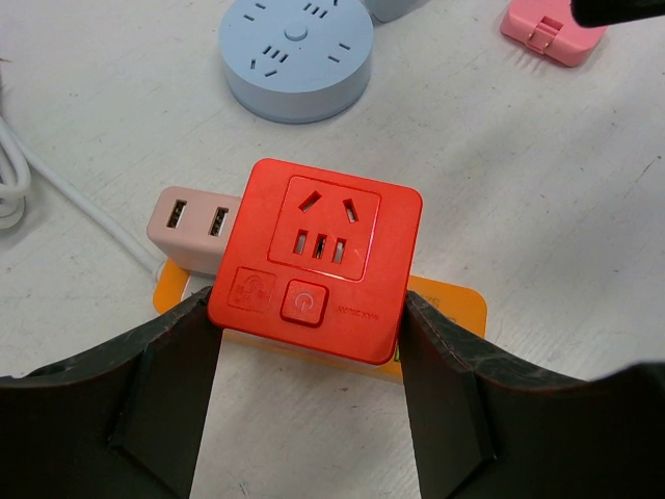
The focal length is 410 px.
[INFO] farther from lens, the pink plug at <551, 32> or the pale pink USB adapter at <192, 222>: pink plug
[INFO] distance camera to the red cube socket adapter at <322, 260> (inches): 5
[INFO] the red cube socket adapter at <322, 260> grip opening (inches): 2
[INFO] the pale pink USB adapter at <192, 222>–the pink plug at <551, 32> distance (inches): 11
